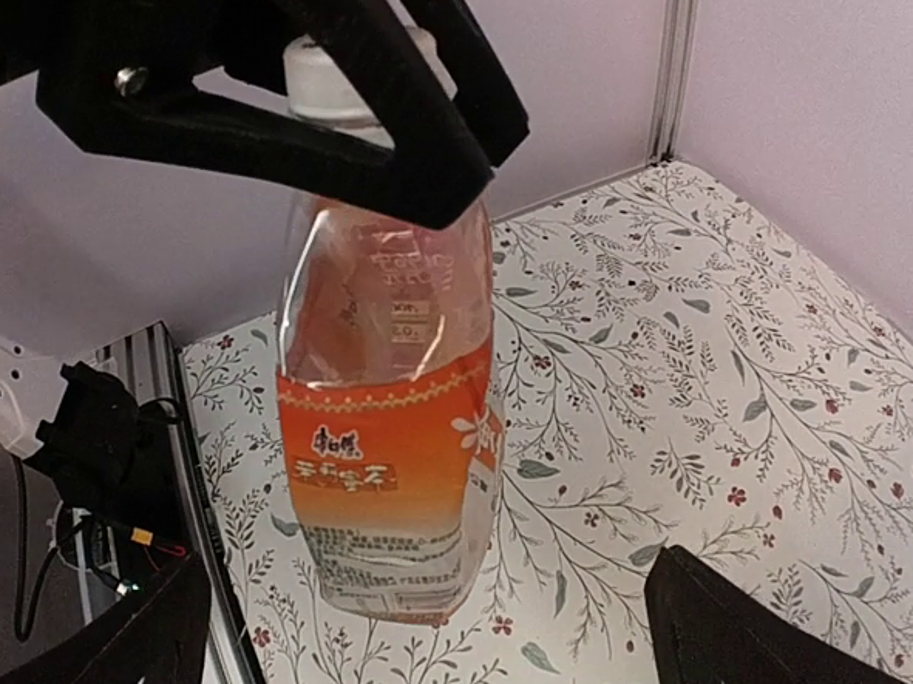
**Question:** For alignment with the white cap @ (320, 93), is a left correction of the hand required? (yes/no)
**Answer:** yes

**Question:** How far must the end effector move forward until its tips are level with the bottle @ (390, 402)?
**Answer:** 1.9 cm

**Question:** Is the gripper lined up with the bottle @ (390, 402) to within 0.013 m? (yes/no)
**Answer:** no

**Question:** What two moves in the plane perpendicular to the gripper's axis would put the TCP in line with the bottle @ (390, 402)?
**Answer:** left: 0.7 cm, up: 3.1 cm

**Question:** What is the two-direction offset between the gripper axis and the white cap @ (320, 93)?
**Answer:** left: 1.9 cm, up: 8.6 cm

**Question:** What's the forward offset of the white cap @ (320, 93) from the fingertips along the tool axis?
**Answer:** 3.1 cm

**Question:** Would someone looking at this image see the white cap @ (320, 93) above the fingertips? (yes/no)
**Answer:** yes

